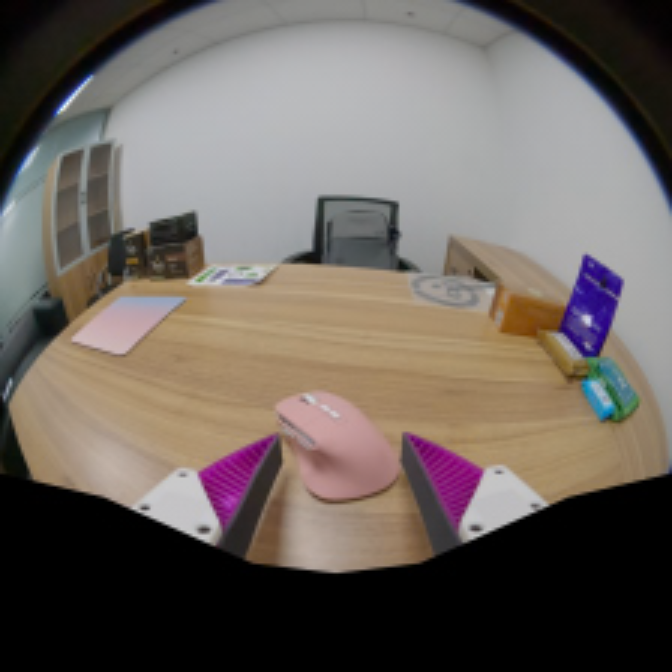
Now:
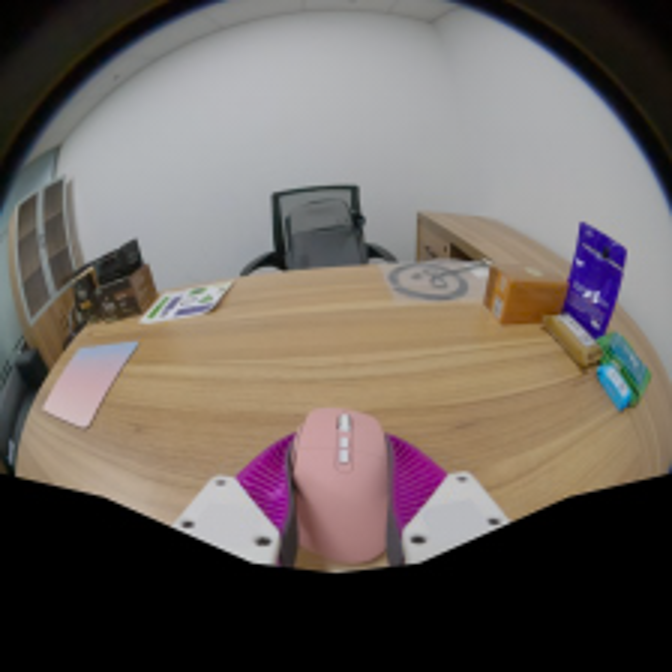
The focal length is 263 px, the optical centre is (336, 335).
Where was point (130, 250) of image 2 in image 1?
[189, 220]
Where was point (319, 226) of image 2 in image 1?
[357, 234]
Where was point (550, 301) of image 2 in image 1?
[547, 319]
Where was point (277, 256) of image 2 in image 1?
[315, 255]
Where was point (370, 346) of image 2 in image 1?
[387, 327]
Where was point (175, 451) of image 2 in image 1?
[213, 376]
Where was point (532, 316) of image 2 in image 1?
[529, 330]
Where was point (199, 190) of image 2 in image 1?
[249, 182]
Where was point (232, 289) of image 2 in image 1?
[276, 271]
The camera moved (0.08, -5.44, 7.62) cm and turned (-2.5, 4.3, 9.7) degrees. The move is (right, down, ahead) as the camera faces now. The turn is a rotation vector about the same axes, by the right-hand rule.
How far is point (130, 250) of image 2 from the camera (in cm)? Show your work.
Match in image 1: (189, 220)
Lens distortion: too large to triangulate
Estimated depth ≈ 42.7 cm
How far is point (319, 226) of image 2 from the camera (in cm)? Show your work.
Match in image 1: (357, 234)
Lens distortion: too large to triangulate
Estimated depth ≈ 104.9 cm
